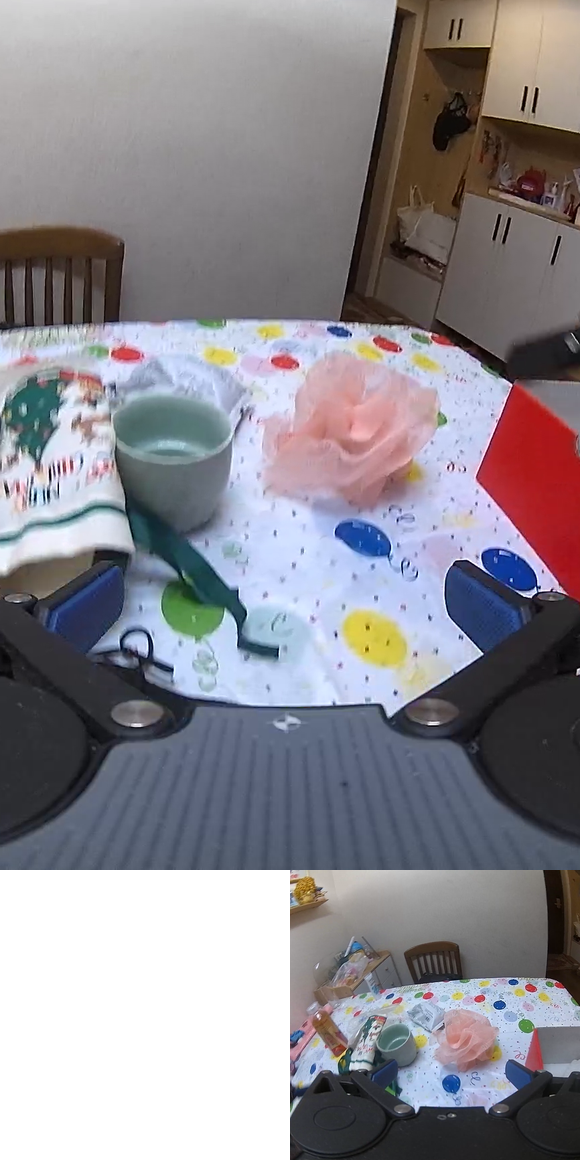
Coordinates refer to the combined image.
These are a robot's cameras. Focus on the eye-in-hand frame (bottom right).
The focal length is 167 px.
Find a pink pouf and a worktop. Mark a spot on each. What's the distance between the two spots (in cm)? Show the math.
Pink pouf: at (467, 1038), depth: about 31.2 cm
Worktop: at (534, 1003), depth: about 46.4 cm
Gap across the image: about 23.8 cm
Depth gap = 46.4 - 31.2 = 15.2 cm
Total distance = sqrt(gap across the image^2 + depth gap^2) = sqrt(23.8^2 + 15.2^2) = 28.2 cm
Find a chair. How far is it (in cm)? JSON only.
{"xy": [433, 959], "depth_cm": 124.2}
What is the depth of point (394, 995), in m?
0.659
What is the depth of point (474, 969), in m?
1.278
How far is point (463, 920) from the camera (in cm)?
102.4
